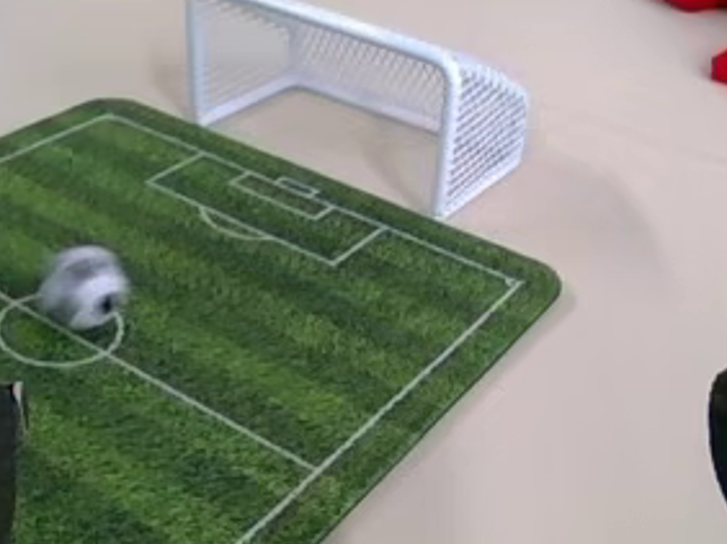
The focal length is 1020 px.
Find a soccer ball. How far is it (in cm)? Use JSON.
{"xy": [86, 287], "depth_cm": 27.7}
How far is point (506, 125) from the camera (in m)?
0.355
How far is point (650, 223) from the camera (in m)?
0.349
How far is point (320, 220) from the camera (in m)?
0.335
